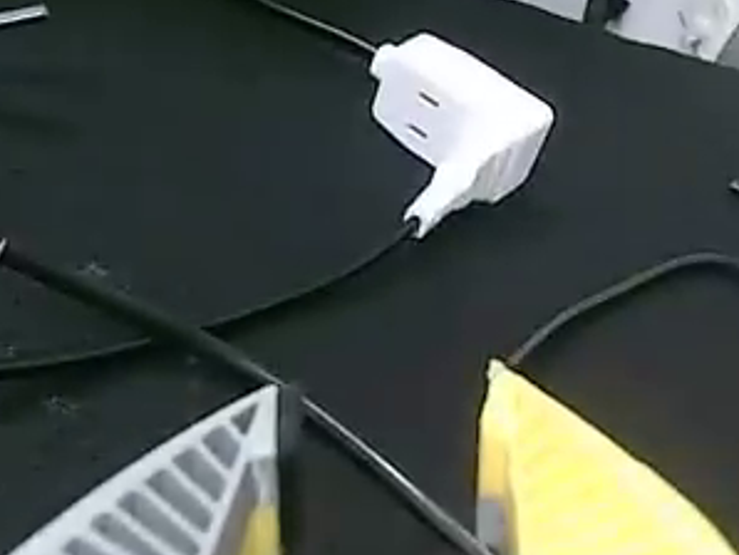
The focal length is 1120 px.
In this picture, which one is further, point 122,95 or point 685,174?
point 685,174

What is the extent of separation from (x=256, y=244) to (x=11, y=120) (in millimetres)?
69

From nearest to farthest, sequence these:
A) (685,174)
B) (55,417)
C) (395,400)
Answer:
(55,417)
(395,400)
(685,174)

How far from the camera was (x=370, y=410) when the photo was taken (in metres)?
0.25

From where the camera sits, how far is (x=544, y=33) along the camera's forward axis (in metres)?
0.41

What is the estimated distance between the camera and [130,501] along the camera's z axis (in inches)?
4.25

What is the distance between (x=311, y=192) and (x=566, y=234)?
0.08 m

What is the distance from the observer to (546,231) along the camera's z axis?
0.32 meters

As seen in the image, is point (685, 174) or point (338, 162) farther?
point (685, 174)

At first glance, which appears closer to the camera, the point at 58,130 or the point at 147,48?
the point at 58,130

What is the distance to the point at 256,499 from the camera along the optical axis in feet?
0.39

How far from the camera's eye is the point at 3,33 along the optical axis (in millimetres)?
303

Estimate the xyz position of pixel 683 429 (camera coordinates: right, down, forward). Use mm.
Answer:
(77, 37, 279)

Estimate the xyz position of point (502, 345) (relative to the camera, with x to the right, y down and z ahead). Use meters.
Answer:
(0.033, 0.017, 0.279)

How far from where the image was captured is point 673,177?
364mm

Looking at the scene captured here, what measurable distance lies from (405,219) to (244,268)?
0.152 ft

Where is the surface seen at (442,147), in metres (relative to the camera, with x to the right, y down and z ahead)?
(0.021, -0.037, 0.316)

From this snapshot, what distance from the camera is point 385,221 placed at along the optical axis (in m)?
0.30

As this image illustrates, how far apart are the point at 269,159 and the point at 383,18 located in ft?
0.33

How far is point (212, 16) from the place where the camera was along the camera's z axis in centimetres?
34.3

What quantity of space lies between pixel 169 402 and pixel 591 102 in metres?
0.21

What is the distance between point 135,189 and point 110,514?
17.8 centimetres

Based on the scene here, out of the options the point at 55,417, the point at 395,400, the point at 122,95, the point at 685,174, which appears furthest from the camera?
the point at 685,174
